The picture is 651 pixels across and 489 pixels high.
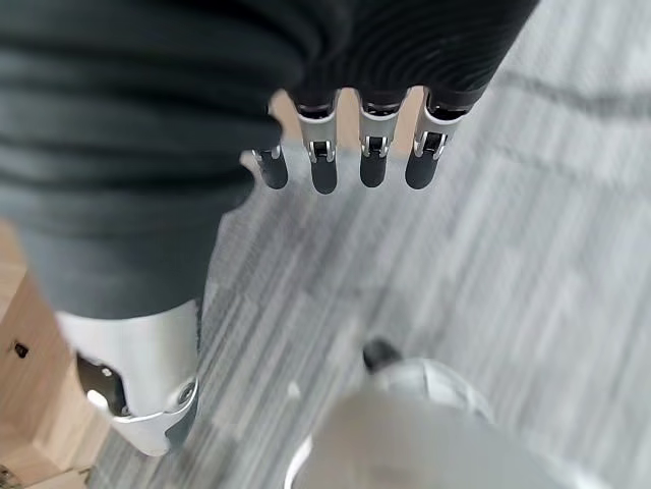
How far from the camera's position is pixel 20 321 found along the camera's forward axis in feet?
2.342

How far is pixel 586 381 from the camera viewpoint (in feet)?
1.770

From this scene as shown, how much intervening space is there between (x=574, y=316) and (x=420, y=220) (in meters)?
0.307

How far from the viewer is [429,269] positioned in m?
0.619

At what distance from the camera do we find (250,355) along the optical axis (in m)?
0.660

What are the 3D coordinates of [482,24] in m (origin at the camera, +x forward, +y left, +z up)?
(0.068, -0.036, 0.049)

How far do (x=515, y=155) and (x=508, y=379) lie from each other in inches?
16.44

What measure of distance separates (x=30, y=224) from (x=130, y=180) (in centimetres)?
1.7

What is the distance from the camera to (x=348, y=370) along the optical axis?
0.616m

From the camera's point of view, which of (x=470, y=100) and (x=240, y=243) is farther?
(x=240, y=243)

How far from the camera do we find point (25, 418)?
0.667 meters

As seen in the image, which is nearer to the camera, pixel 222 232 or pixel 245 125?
pixel 245 125

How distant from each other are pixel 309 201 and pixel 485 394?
19.42 inches

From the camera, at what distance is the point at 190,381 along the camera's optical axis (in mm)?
89

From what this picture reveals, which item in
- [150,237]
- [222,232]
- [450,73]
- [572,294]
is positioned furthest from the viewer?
[222,232]

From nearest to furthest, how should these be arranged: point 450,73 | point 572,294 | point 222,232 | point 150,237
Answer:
point 150,237 < point 450,73 < point 572,294 < point 222,232

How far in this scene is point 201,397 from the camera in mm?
663

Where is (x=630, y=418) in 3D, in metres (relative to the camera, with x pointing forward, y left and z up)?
(0.518, -0.524, -0.261)

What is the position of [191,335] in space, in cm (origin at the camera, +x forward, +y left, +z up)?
(8.1, 3.0, -1.9)

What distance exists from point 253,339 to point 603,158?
2.464 feet

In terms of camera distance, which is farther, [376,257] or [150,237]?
[376,257]

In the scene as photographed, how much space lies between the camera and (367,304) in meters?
0.630

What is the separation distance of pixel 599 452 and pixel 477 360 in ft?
0.751
